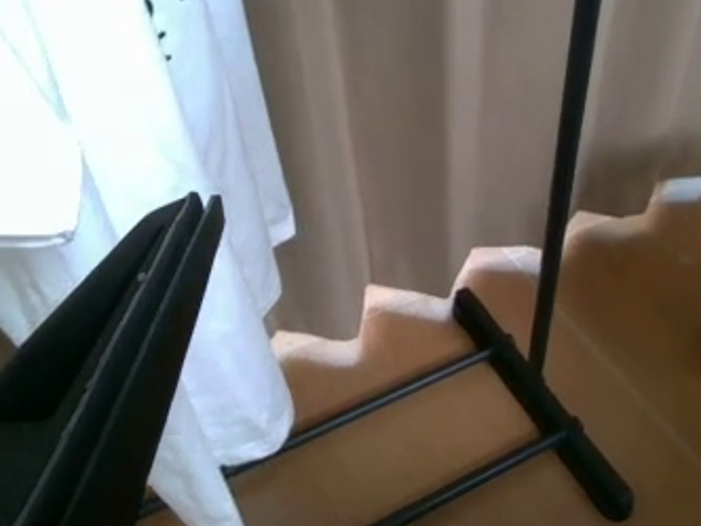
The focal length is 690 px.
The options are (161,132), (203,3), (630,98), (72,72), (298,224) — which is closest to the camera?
(72,72)

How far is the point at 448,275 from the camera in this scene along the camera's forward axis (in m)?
1.060

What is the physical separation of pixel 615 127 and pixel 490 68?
264 millimetres

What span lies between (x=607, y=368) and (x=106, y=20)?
0.871 metres

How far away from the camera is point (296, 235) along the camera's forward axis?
87.3cm

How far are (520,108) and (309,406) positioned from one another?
1.715 feet

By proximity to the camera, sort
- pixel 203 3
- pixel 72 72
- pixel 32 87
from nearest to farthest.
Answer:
pixel 32 87, pixel 72 72, pixel 203 3

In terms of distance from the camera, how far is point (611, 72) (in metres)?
0.965

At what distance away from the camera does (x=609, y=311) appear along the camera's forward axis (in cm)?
107.4

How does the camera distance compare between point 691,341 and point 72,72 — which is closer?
point 72,72

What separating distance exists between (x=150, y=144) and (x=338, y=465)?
654mm

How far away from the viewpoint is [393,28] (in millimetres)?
774

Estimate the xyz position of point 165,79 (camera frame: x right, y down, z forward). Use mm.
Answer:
(-99, -100, 380)

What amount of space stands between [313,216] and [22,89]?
643 mm

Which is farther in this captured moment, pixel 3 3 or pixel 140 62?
pixel 140 62

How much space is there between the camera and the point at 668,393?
0.955 metres

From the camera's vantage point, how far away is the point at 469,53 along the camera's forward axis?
85.0cm

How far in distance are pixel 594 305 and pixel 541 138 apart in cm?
29.5

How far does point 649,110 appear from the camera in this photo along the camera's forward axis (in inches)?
40.31

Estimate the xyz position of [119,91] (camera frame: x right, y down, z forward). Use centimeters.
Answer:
(-11.5, -8.6, 35.5)

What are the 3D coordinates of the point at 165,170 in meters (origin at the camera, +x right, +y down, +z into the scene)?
(-0.102, -0.053, 0.397)

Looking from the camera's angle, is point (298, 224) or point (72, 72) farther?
point (298, 224)

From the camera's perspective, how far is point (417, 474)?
3.010ft
